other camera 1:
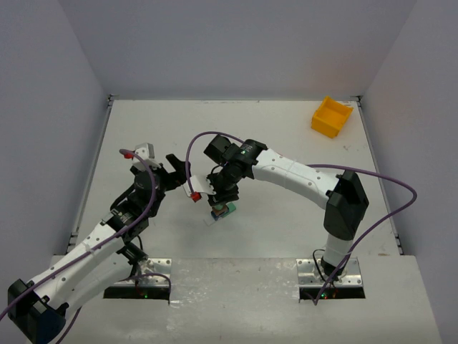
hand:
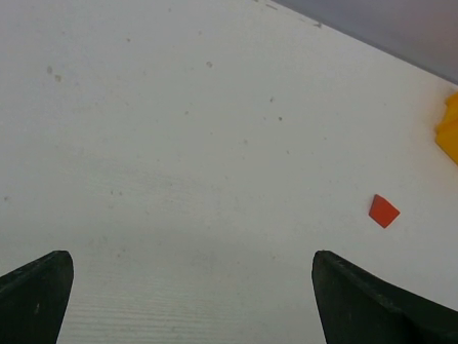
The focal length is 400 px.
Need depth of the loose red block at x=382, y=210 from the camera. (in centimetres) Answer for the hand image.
It's 51.2 centimetres away.
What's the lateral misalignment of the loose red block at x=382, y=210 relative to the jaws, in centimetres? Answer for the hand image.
Estimate: 23.2 centimetres right.
